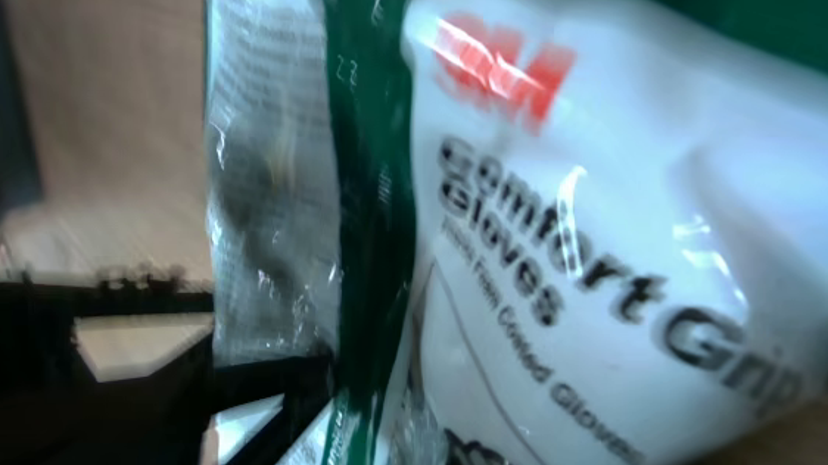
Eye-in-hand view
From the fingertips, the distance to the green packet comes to 0.067 metres.
